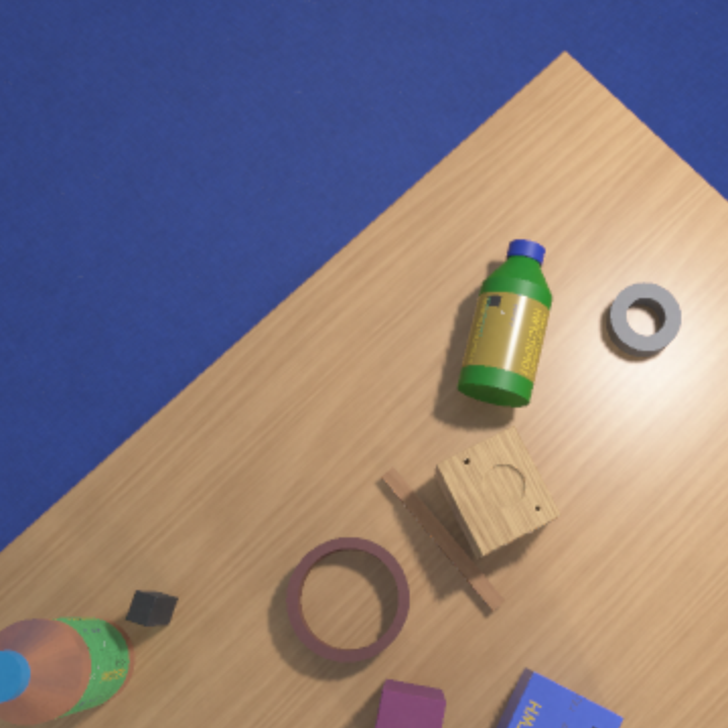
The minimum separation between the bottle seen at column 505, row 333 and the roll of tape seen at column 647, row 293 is 5.0 cm.
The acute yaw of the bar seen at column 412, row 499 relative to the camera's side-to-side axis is 51 degrees.
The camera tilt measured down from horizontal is 75 degrees.
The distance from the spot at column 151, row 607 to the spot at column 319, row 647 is 12.6 cm.
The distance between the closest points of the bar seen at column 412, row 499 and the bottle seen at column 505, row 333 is 7.9 cm.
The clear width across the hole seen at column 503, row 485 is 3.2 cm.
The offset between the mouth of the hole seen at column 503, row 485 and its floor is 0.3 cm.
